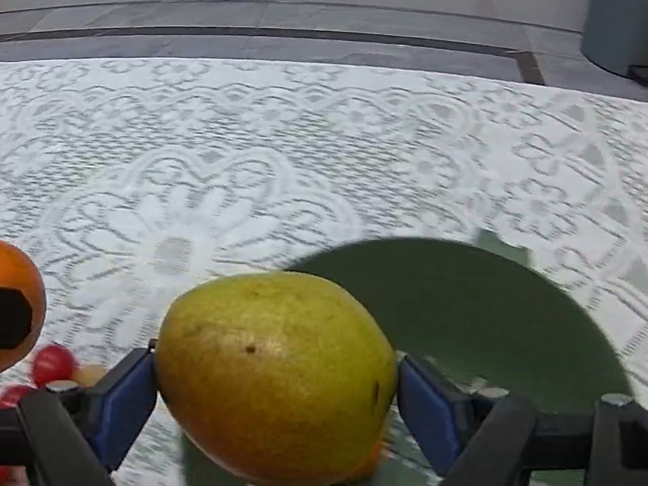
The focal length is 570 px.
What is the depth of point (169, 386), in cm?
13.0
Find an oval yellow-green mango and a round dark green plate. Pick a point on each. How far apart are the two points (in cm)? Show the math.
Oval yellow-green mango: at (277, 375), depth: about 12.1 cm
Round dark green plate: at (500, 310), depth: about 27.5 cm
Gap across the image: about 11.5 cm
Depth gap = 27.5 - 12.1 = 15.4 cm
Straight-line distance = sqrt(gap across the image^2 + depth gap^2) = sqrt(11.5^2 + 15.4^2) = 19.2 cm
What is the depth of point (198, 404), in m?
0.125
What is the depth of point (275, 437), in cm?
12.0
